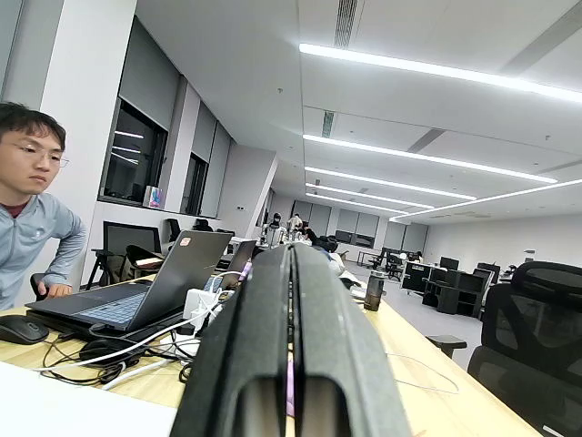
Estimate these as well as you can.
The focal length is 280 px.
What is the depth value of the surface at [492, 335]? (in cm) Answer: I'd estimate 131.1 cm.
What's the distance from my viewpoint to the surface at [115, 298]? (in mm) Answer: Close to 727 mm.
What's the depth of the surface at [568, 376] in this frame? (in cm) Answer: Somewhere near 102.1 cm.
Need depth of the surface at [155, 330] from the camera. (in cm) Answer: Maybe 59.9 cm.
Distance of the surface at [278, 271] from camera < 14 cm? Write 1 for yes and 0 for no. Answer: 1
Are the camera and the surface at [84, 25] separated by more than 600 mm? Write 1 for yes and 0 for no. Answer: 1
